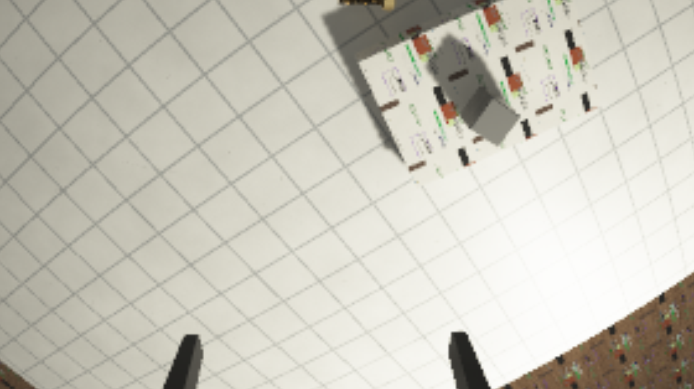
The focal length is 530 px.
So how far away from us is the block @ (489, 115) in this picture? Tell me briefly.
It's roughly 39.0 cm from the lens.
How far does the book @ (489, 53) lie from the point of view of this shot? Tell me briefly.
It's 39.7 cm away.
does the spot at pixel (358, 80) exceed 98 cm in distance from the camera
Return a boolean.
False
The spot at pixel (308, 83) and the spot at pixel (690, 387): which is further from the camera? Tell me briefly.
The spot at pixel (690, 387), by depth.
How do the spot at pixel (496, 310) and the spot at pixel (58, 110) compare, which is closer to the camera? Tell me briefly.
That's the spot at pixel (58, 110).
So how far away from us is the spot at pixel (360, 387) in this picture? Tell me briefly.
I'd estimate 61.8 cm.
How far is it from the book @ (489, 53) over to the block @ (489, 115)? Tell me briefly.
Somewhere around 5.2 cm.
